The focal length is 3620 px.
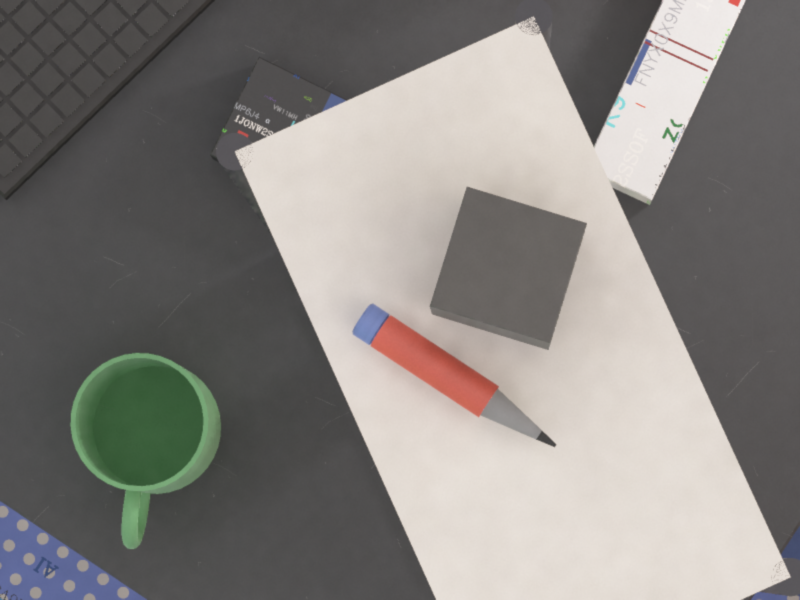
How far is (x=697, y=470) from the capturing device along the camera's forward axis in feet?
5.731

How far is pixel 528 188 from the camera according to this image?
1.759 m

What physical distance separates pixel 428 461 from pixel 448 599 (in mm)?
67

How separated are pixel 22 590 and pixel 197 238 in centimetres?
81.9

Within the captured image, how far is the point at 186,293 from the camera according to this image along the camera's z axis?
237.7cm

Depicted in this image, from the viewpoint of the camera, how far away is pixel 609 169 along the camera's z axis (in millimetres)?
2341

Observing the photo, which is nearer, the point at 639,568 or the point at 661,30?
the point at 639,568

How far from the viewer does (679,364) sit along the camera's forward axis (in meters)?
1.751

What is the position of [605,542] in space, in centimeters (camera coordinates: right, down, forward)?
(9.9, 11.7, 174.6)

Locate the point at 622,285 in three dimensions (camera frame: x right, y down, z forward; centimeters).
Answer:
(10.8, -0.7, 175.4)

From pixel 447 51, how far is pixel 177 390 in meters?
0.285

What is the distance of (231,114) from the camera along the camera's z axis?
2.353 m

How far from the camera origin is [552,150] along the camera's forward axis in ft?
5.773

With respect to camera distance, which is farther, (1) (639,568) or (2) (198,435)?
(2) (198,435)

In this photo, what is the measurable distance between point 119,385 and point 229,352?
0.075 m

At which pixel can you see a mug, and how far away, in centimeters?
(144,431), 236.7 centimeters

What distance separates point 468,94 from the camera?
1.763 metres

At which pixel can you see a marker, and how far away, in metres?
(442,371), 1.736 metres
